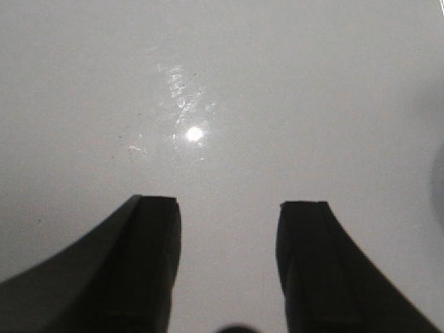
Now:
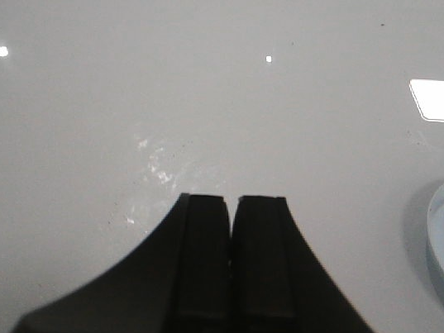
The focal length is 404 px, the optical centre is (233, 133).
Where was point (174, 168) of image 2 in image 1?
[185, 100]
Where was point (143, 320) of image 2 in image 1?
on the gripper
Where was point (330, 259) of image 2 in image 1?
[349, 205]
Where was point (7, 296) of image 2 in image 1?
[8, 230]
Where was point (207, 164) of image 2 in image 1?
[221, 95]
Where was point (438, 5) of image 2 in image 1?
out of view
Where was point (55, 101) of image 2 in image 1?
[53, 16]
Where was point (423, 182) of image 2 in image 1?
out of view
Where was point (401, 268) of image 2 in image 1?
[425, 218]
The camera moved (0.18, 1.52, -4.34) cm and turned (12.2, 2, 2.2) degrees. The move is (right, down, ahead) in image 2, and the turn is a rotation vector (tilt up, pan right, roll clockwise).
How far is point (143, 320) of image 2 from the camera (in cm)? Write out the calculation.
Same point in image 1: it moves with the camera, so can't triangulate
Depth by eye ≈ 6.5 cm
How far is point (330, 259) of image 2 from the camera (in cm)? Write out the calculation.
Same point in image 1: (349, 205)
Lens distortion: small
Corrected for the turn = (349, 205) rotated by (-12.2, -2, -2.2) degrees = (345, 293)
Disparity in y = 293 - 259 = 34 px
Pixels from centre = 293 - 133 = 160 px
Depth = (focal length · move down - pixels from centre · move ahead) / disparity = (404 · 1.52 - 160 · (-4.34)) / 34 = (614.08 - (-694.4)) / 34 = 1308.48 / 34 = 38.5 cm
